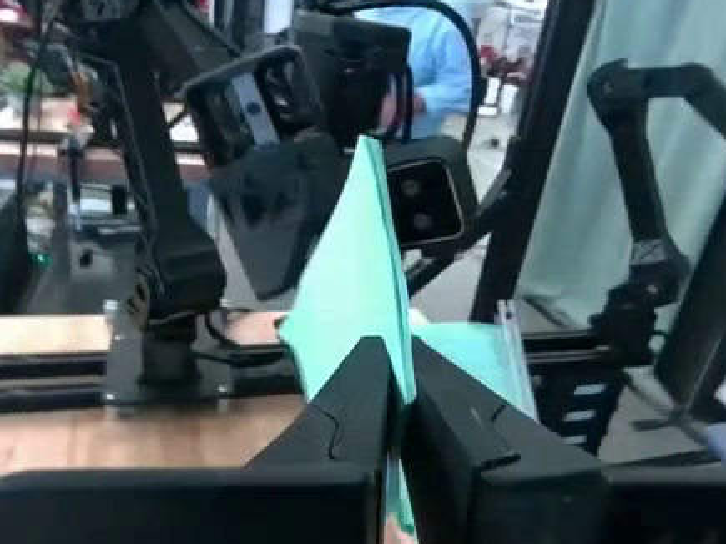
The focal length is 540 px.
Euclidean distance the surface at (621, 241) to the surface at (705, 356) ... 22 in
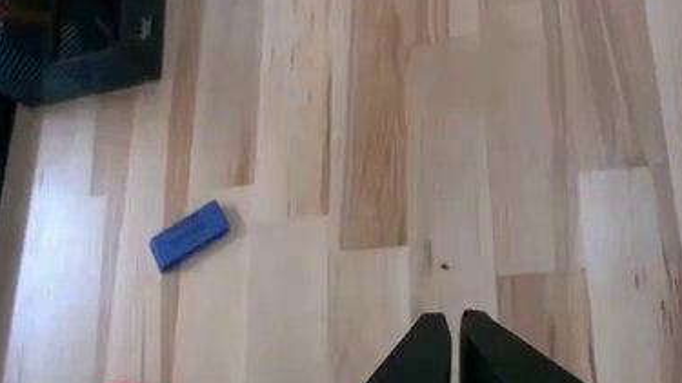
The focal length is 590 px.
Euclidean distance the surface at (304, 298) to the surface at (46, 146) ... 9 in
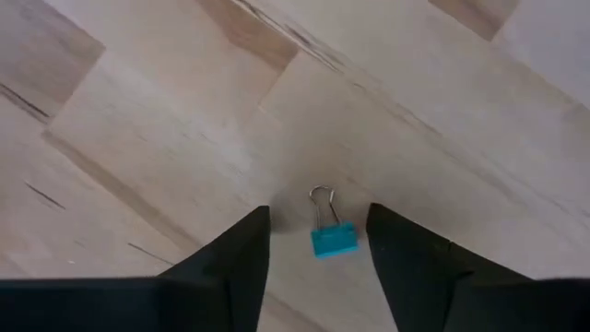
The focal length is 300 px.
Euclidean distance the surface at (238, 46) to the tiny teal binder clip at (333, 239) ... 3 in
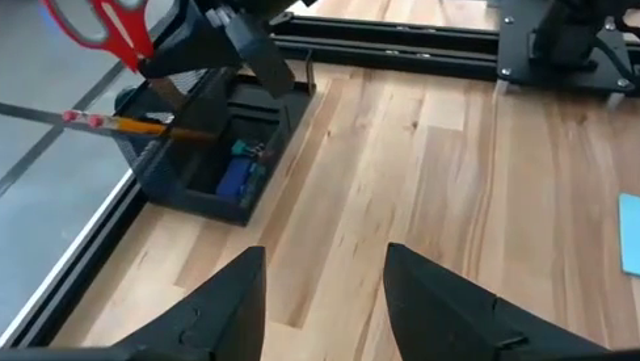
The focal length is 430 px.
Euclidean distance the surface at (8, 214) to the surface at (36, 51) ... 47 in
